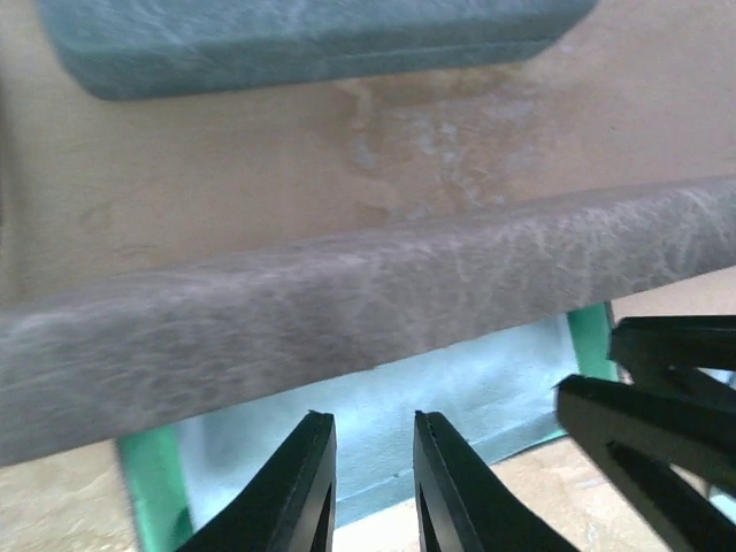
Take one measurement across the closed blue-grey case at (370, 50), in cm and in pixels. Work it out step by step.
Real size ≈ 15.2 cm
Edges: (55, 50), (542, 50)
Apparent size = 542 - 55 = 487 px
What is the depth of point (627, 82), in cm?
18.7
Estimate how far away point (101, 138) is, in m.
0.13
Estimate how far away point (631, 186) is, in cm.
18.6
